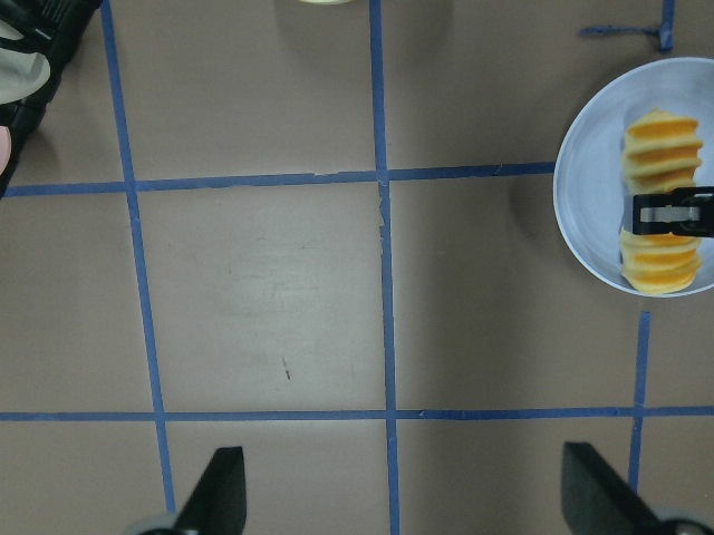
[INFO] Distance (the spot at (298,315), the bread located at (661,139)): 34.6 cm
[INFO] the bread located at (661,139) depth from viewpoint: 41.1 cm
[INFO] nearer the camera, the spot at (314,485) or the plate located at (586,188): The plate located at (586,188)
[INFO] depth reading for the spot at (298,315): 50.3 cm
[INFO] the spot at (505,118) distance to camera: 45.2 cm
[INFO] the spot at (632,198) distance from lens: 44.3 cm
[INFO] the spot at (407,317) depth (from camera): 49.5 cm
